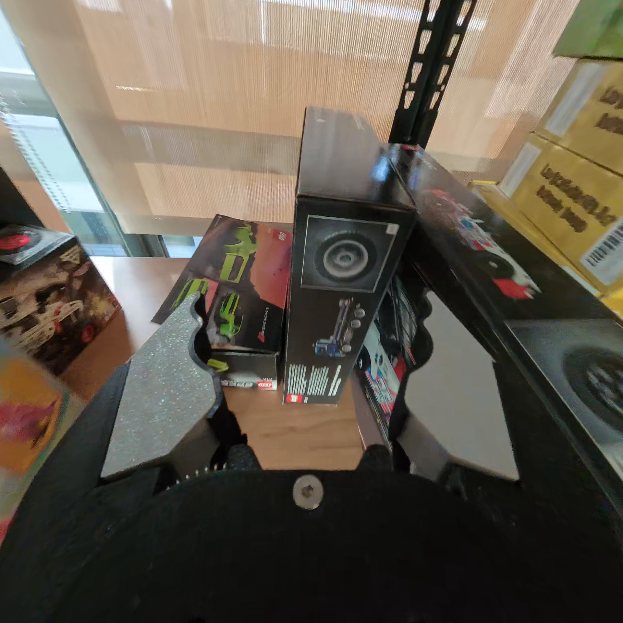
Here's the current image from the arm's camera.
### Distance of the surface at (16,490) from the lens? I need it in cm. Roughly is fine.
15cm

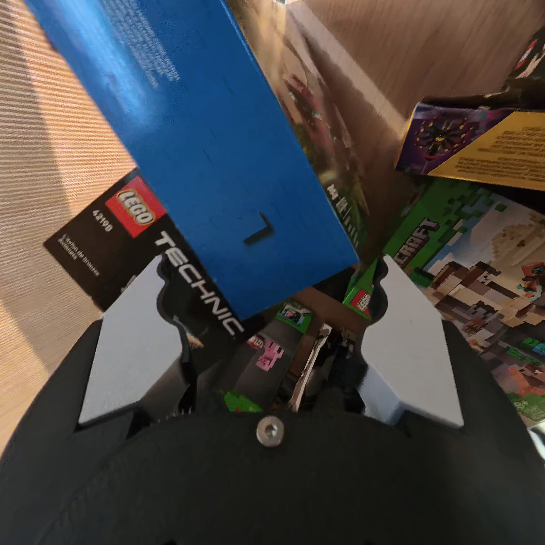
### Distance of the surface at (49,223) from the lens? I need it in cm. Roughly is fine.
21cm

